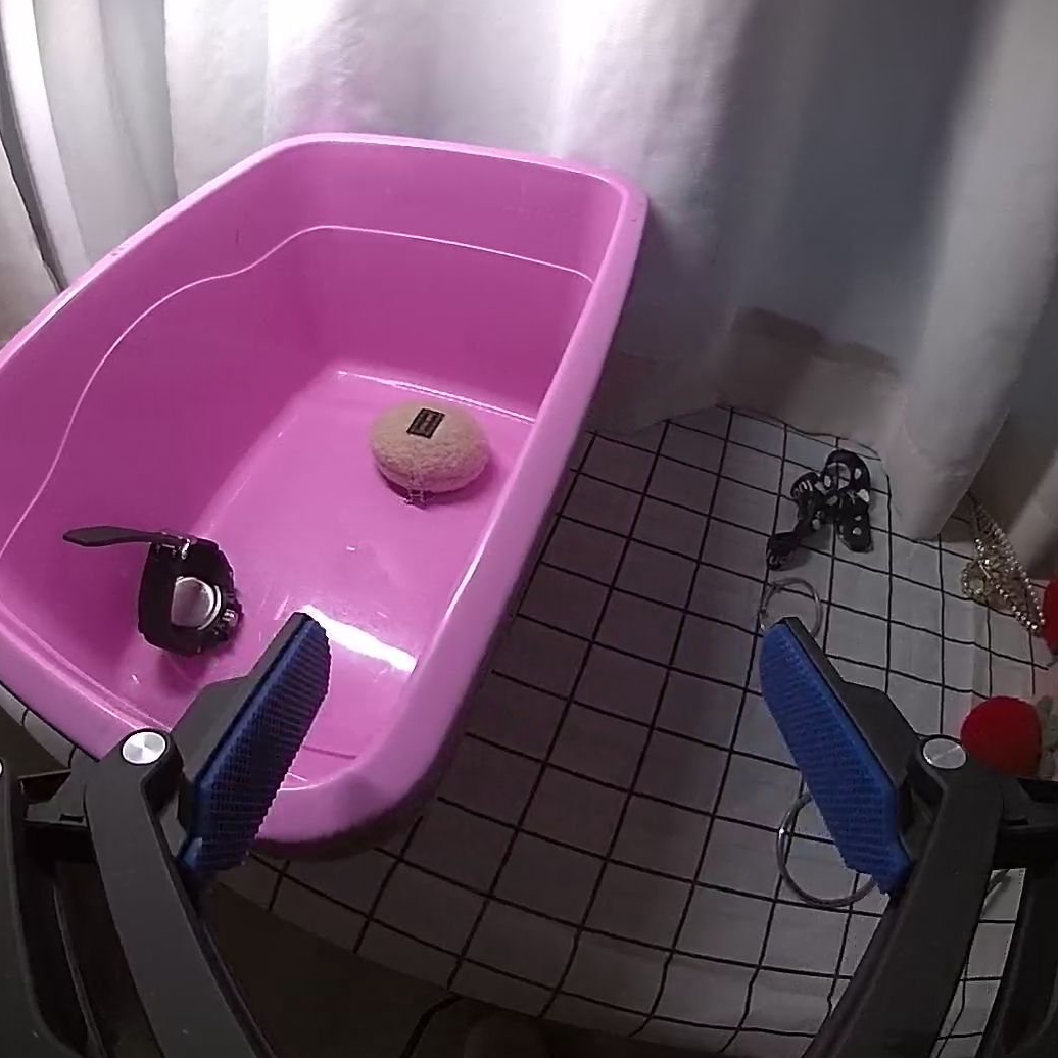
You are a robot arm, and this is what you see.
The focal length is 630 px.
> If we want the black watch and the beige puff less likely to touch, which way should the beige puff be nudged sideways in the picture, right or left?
Right.
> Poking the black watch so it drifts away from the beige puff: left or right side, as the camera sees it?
Right.
